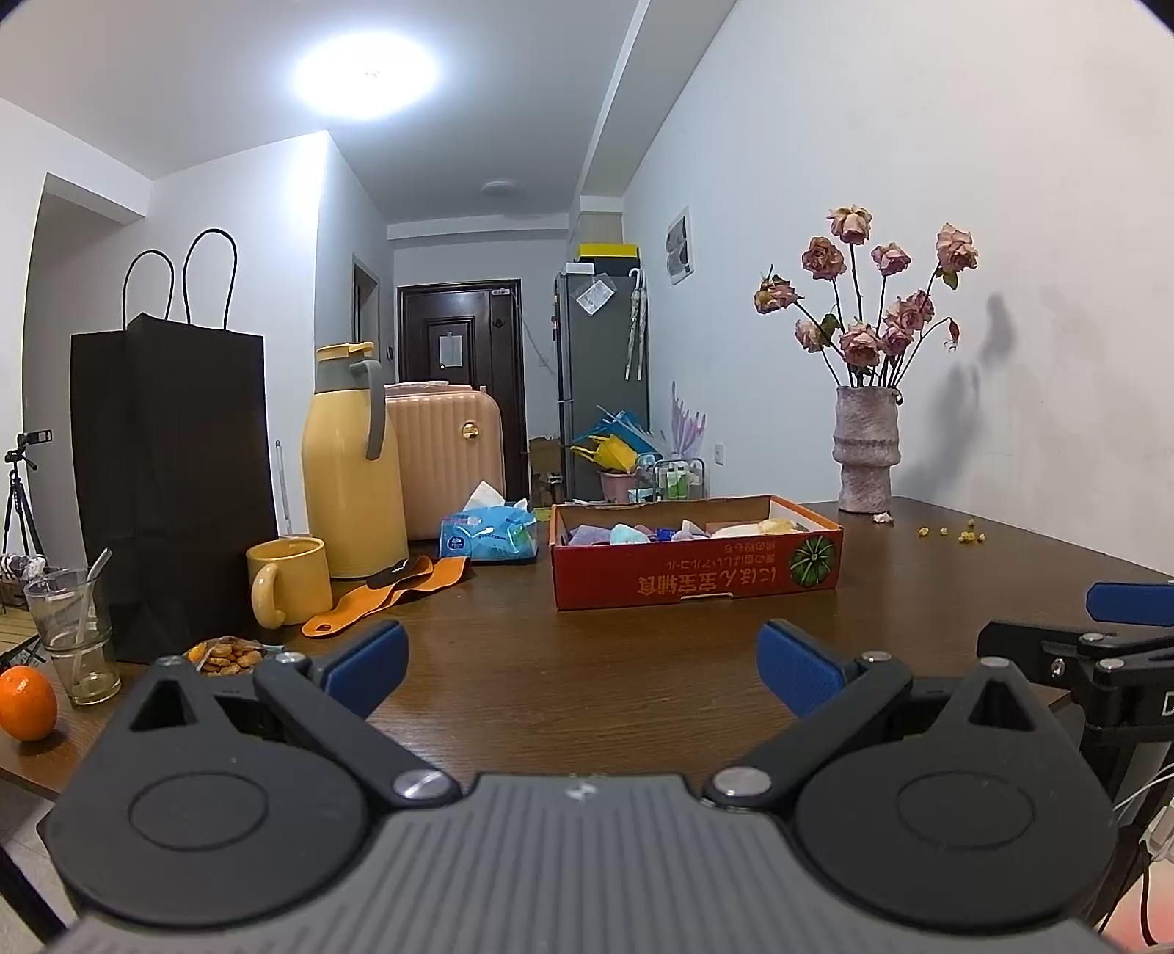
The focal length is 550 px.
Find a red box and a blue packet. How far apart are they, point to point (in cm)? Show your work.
Red box: at (642, 574), depth ≈ 55.9 cm
Blue packet: at (486, 534), depth ≈ 73.2 cm
Offset in the image plane ≈ 19.3 cm
Depth offset = 73.2 - 55.9 = 17.3 cm
Total distance = √(offset in the image plane² + depth offset²) = √(19.3² + 17.3²) = 25.9 cm
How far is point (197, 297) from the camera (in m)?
2.50
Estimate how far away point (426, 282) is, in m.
4.74
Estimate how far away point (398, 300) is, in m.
4.74
